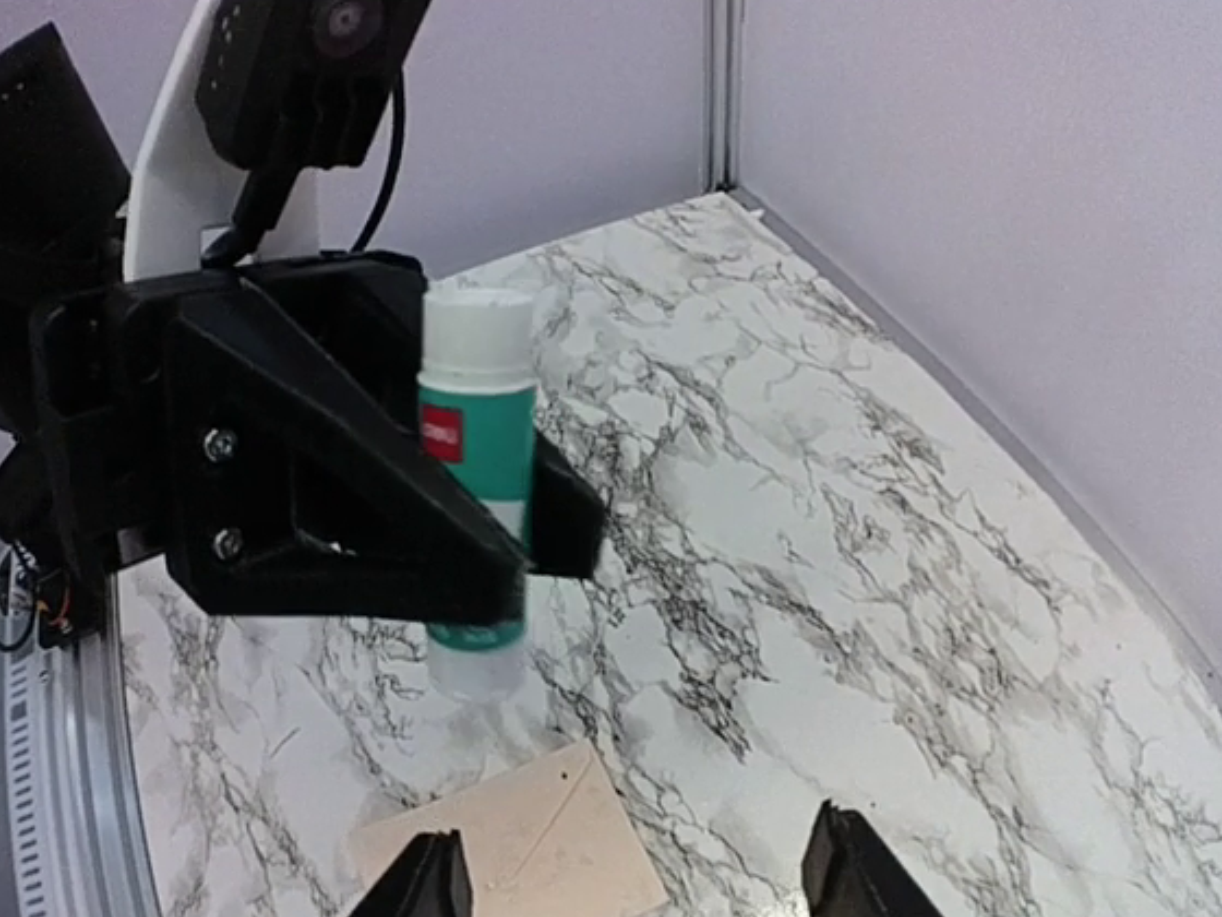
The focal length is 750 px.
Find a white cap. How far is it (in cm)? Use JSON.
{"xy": [476, 326], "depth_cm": 11.1}
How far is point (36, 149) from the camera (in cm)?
13.9
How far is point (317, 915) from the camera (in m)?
0.374
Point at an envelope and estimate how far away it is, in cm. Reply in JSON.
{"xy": [564, 872], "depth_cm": 38.8}
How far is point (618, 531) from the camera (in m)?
0.534
